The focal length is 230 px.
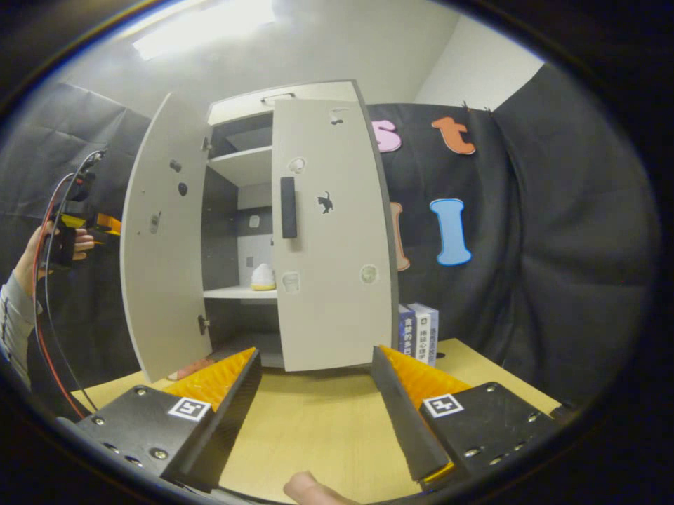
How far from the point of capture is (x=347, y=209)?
18.54 inches

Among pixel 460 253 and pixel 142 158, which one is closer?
pixel 142 158

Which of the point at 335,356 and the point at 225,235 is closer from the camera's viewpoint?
the point at 335,356

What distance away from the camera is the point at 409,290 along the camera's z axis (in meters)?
0.877

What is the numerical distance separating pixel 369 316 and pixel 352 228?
0.218 meters

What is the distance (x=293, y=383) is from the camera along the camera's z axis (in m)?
0.526

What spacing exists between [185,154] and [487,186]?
1.179m

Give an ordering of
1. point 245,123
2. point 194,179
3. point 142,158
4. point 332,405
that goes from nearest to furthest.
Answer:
point 142,158 < point 332,405 < point 194,179 < point 245,123

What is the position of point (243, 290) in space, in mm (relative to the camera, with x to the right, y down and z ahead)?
(-251, 117, 559)

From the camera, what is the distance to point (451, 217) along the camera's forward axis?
86.3 cm

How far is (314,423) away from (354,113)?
2.871ft

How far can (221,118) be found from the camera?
0.541m

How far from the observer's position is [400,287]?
88.2 centimetres

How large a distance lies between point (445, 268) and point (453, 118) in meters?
0.911

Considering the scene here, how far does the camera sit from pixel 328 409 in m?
0.399

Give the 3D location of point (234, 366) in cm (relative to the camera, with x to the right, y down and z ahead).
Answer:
(-5.9, 7.7, 10.6)

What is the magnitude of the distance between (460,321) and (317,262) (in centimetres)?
79.3

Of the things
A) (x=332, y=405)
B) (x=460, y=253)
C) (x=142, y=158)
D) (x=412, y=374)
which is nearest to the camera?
(x=412, y=374)

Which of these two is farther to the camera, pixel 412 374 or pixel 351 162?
pixel 351 162

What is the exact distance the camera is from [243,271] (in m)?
0.803

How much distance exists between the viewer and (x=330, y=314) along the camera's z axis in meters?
0.437

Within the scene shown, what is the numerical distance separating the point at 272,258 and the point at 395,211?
53.6cm

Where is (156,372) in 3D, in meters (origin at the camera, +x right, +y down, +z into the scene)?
(-0.342, 0.264, 0.265)
